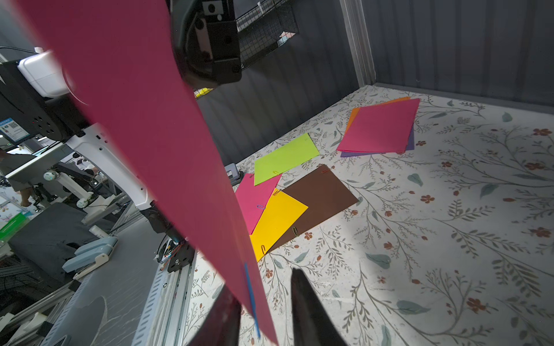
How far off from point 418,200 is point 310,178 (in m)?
0.221

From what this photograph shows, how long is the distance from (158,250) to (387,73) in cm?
91.5

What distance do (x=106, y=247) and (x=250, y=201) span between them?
59.9 cm

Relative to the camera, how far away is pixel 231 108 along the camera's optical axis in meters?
0.745

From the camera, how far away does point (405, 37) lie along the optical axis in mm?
540

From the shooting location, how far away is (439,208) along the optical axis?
0.288m

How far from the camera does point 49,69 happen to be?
0.998 feet

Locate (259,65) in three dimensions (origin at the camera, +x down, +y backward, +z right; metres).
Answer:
(-0.348, -0.694, -0.032)

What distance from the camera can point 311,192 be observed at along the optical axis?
44.6 cm

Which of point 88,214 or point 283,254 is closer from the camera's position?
point 283,254

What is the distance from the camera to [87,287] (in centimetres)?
62.8

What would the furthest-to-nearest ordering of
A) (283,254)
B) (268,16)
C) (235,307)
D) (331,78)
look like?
(331,78) > (268,16) > (283,254) > (235,307)

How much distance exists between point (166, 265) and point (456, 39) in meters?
0.860

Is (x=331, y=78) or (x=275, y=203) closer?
(x=275, y=203)

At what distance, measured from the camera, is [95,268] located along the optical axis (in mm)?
696

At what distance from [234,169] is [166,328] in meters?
0.406

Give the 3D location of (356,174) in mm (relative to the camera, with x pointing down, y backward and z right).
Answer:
(8, -422, 192)

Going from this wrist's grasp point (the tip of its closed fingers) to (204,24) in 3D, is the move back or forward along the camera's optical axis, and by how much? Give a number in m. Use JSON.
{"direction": "forward", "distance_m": 0.061}

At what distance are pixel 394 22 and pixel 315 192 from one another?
51.3 cm

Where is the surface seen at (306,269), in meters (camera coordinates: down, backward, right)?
(0.153, -0.319, 0.063)

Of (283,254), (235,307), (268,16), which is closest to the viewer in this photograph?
(235,307)

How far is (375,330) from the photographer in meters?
0.227

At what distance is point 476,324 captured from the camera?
0.194 m

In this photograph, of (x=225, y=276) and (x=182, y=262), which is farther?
(x=182, y=262)

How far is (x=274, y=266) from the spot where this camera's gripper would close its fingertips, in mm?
282

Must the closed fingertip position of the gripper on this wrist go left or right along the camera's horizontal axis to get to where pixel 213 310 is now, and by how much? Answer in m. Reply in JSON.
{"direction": "left", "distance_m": 0.020}

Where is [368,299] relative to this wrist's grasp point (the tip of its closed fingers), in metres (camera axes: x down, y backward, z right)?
(0.105, -0.156, 0.129)
